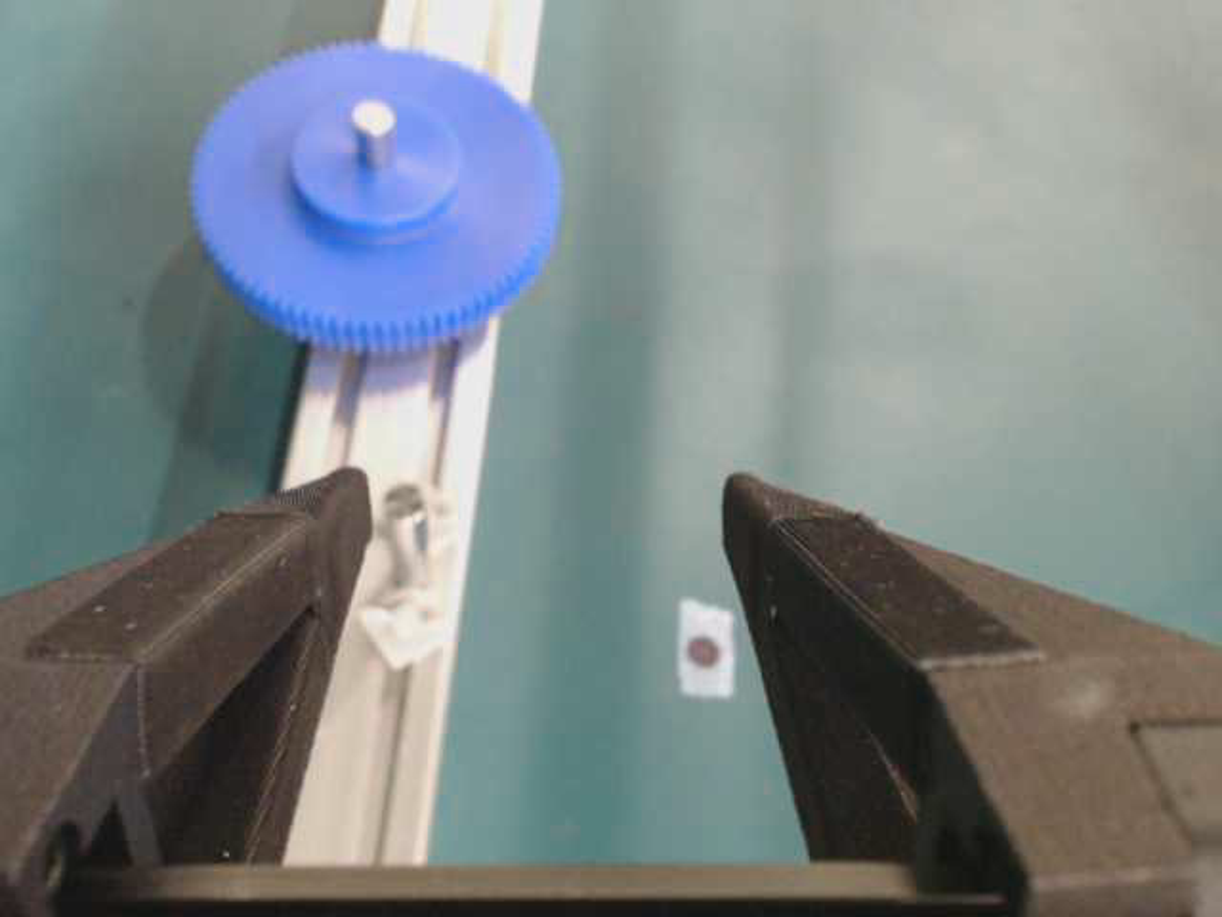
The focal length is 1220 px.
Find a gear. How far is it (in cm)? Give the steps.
Position in the image: (375, 186)
Edge pixels: (193, 197), (558, 197)
Span in the image = 558 - 193 = 365 px
Actual span ≈ 11.7 cm
Distance = focal length · actual span / span in the image = 1220 · 11.7 / 365 = 39.1 cm
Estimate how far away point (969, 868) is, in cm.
8.8
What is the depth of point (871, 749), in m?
0.129
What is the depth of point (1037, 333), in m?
0.468
